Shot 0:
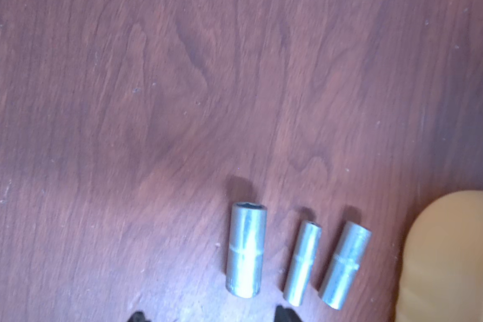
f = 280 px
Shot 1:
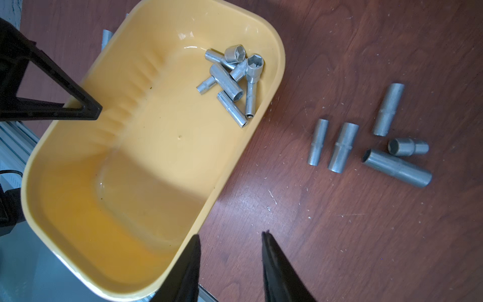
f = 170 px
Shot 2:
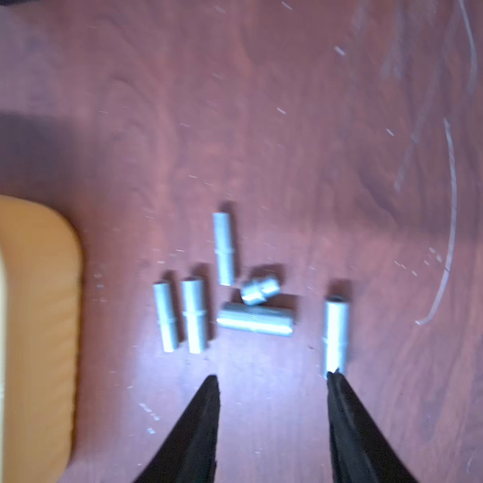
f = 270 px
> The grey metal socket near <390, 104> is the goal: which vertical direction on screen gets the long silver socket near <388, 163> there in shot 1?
Up.
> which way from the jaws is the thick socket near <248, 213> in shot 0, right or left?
Right.
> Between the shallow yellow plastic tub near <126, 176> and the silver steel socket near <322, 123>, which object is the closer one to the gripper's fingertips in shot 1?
The silver steel socket.
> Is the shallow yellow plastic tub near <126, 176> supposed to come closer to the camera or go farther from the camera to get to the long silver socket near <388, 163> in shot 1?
Closer.
